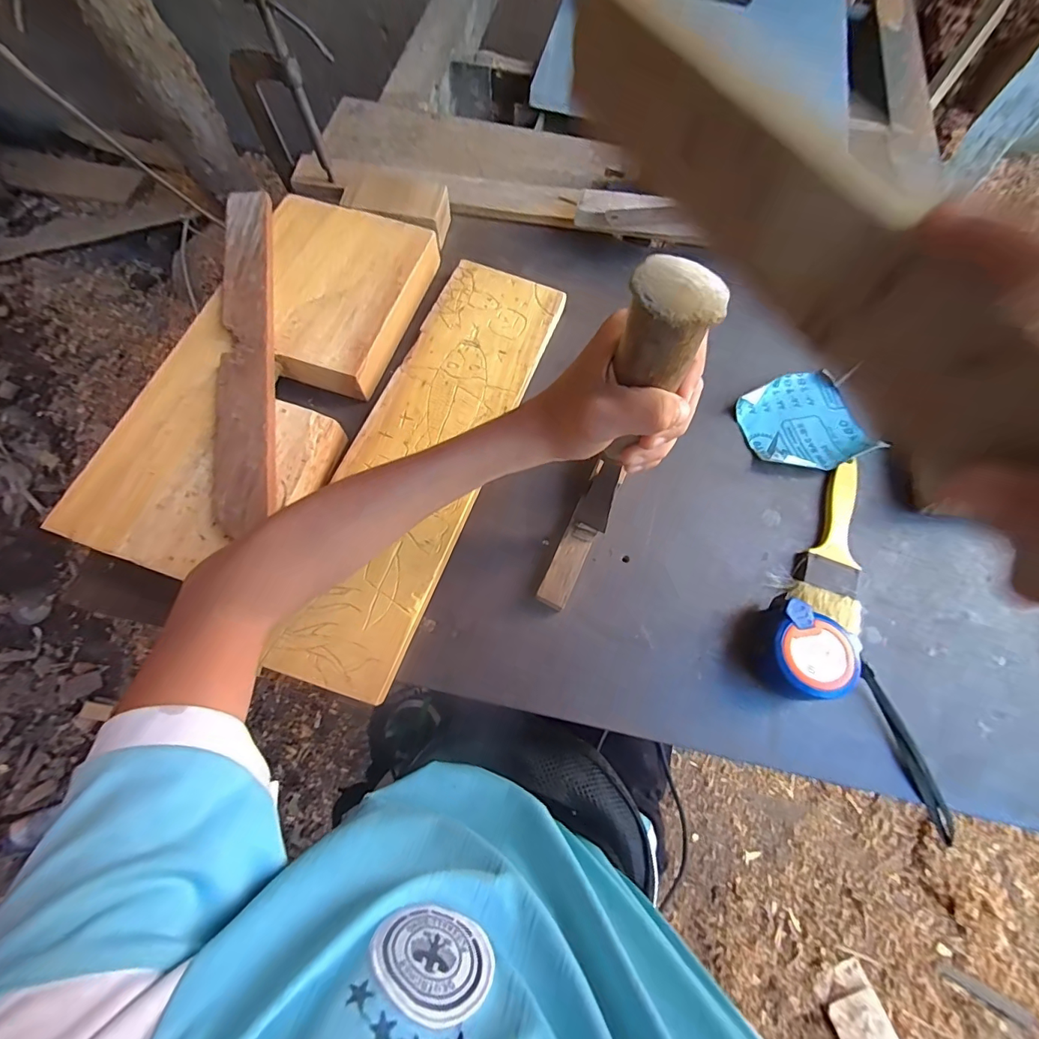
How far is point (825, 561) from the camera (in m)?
0.38
